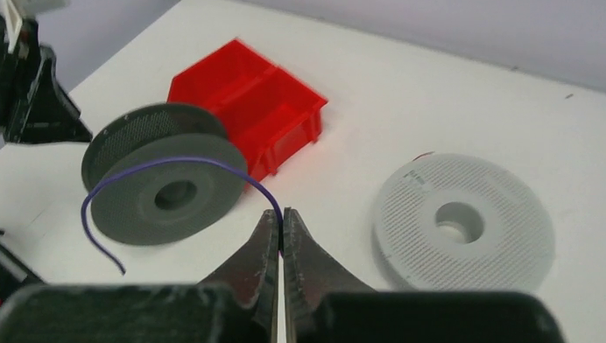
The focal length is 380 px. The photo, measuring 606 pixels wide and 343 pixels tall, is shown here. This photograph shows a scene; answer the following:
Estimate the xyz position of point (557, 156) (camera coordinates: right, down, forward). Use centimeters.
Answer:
(37.3, -2.2, 56.9)

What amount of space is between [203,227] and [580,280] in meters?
0.489

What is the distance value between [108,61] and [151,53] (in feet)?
0.329

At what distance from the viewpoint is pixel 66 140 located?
377 mm

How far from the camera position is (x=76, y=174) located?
2.099 ft

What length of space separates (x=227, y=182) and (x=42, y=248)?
324mm

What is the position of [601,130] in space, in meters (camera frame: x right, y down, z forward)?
(0.449, -0.061, 0.587)

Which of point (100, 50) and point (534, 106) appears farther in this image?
point (100, 50)

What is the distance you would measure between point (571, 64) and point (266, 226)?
27.30 inches

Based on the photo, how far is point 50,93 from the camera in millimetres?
340

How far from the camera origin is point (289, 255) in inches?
3.74

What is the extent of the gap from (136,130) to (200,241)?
0.194 metres

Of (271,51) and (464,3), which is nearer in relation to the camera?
(464,3)

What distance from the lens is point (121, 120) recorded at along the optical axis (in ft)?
1.390

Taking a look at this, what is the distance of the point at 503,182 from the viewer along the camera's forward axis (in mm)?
481

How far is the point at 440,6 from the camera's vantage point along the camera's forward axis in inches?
26.50

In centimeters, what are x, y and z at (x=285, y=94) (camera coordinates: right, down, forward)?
(-3.2, -13.3, 65.1)

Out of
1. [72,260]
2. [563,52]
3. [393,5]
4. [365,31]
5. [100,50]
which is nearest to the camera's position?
[72,260]

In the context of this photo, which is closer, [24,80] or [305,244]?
[305,244]

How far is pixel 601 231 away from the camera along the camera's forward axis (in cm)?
49.9

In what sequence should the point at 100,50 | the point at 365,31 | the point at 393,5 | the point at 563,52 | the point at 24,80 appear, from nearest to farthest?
1. the point at 24,80
2. the point at 563,52
3. the point at 393,5
4. the point at 365,31
5. the point at 100,50

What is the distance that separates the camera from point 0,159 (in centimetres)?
68.0

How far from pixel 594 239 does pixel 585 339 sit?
13.1 centimetres
